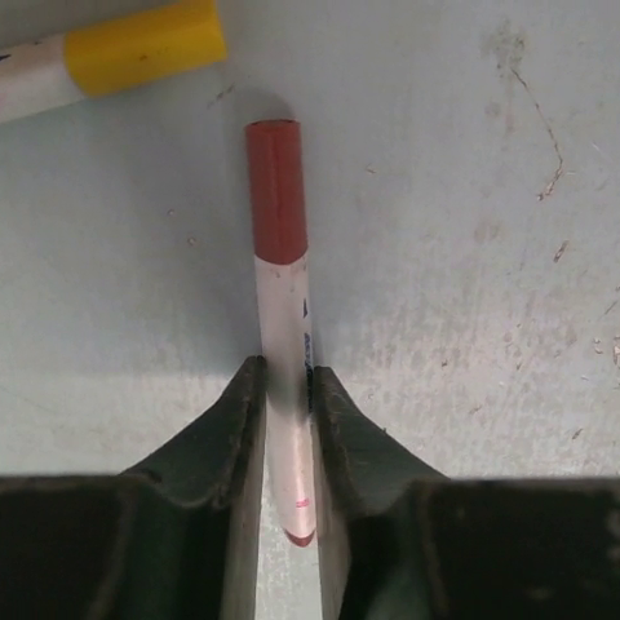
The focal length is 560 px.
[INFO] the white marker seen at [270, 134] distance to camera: 11.8 centimetres
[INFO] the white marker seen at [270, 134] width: 1.2 centimetres
